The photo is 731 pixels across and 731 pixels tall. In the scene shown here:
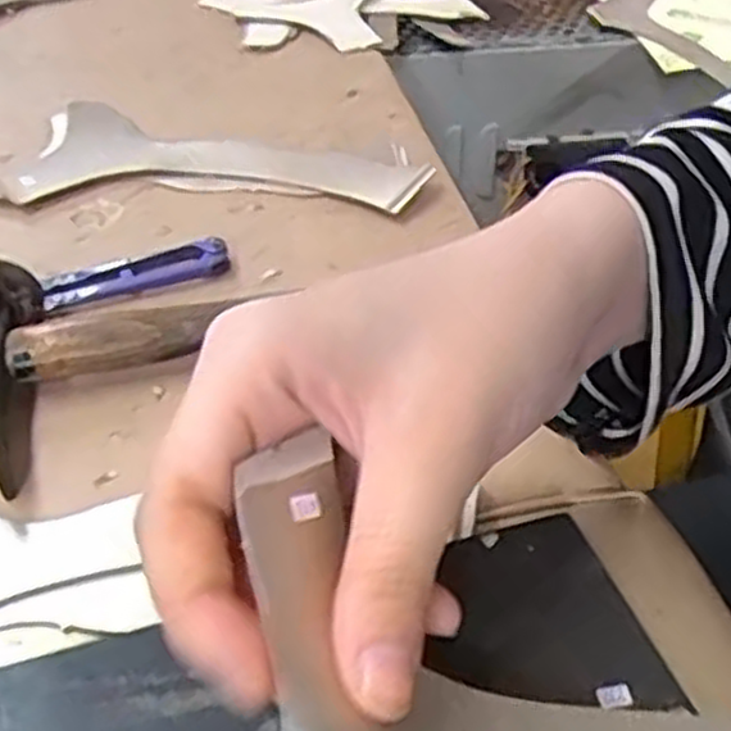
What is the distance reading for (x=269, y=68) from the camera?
542mm

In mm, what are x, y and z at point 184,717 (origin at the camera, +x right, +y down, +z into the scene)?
(-41, 80, 221)

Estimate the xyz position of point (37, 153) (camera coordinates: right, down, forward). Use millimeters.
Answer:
(-159, -103, 478)

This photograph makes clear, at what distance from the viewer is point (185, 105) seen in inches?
19.98

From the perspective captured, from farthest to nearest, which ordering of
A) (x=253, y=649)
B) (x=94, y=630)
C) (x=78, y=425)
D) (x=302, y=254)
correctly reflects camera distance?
(x=302, y=254) → (x=78, y=425) → (x=94, y=630) → (x=253, y=649)

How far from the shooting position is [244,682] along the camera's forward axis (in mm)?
174

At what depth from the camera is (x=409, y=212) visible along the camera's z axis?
41.9 centimetres

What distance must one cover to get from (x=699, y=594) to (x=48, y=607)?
0.597 feet

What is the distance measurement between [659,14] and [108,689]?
580 mm

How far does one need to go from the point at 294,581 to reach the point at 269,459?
0.025 m

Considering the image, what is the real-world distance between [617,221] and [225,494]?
4.59 inches

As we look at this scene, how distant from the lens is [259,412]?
19.7cm

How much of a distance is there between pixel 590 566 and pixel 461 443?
79 mm

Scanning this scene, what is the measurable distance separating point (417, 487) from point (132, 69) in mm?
418

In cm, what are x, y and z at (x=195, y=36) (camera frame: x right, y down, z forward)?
(-10.0, -19.4, 57.4)

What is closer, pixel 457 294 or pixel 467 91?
pixel 457 294

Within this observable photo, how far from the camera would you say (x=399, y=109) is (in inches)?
19.49

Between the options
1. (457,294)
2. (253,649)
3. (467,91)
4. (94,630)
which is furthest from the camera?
(467,91)

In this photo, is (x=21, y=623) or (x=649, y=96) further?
(x=649, y=96)

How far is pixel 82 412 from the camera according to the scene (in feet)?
1.102

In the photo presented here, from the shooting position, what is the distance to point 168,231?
0.420 meters

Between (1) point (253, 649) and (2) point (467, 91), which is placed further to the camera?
(2) point (467, 91)

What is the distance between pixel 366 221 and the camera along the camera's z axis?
16.37 inches
